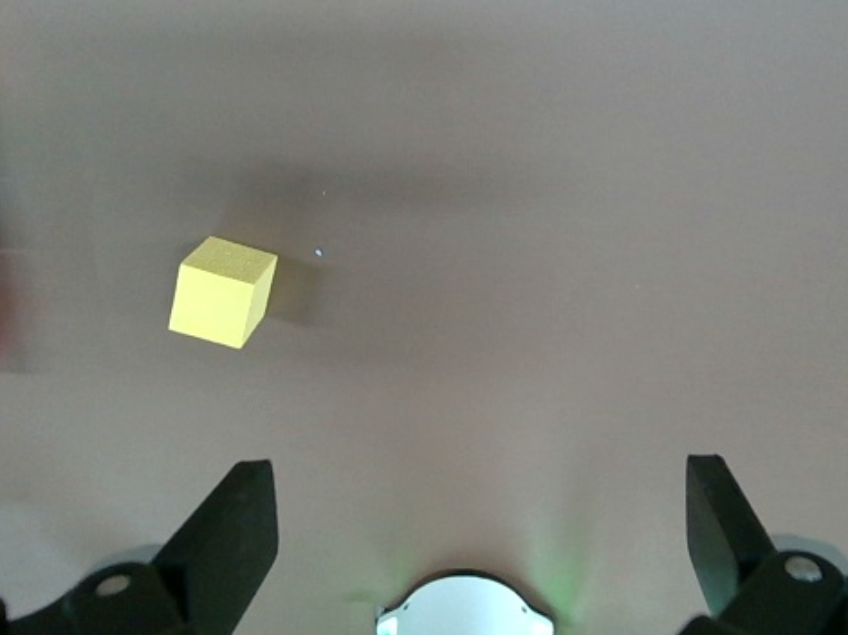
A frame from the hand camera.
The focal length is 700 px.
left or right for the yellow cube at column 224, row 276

To reach the yellow cube at column 224, row 276, the hand has to go left.

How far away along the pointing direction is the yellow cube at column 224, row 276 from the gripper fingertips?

In the gripper's forward direction, the gap from the tips to the yellow cube at column 224, row 276 measures 0.386 m.

